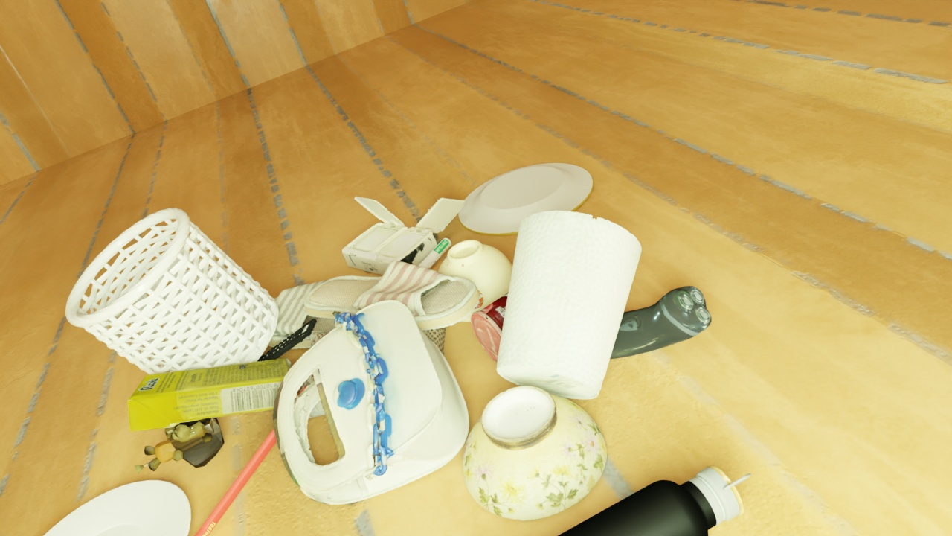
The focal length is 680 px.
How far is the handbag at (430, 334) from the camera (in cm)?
83.4
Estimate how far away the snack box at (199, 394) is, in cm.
81.5
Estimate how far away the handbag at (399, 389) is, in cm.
71.6
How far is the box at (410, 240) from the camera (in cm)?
109.3
